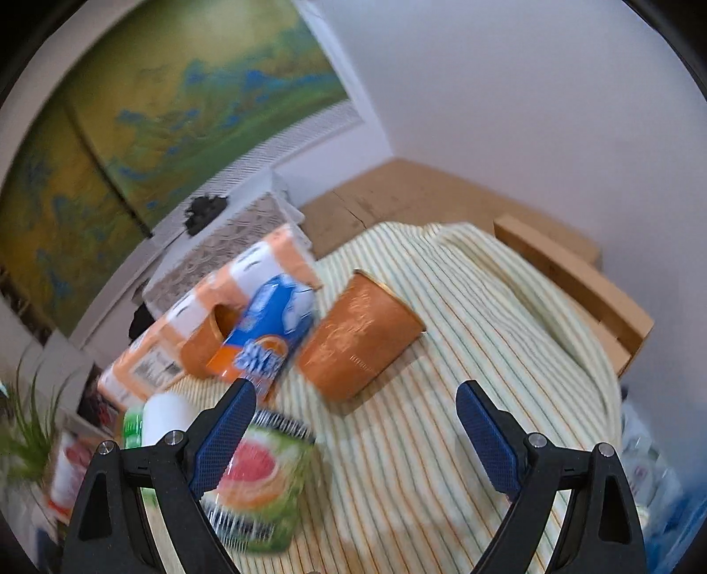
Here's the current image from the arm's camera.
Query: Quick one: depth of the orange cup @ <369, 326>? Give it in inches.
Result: Approx. 7.1 inches.
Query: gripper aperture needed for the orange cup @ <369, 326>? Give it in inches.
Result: Approx. 2.3 inches.
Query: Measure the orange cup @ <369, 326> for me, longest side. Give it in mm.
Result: Approx. 83 millimetres.
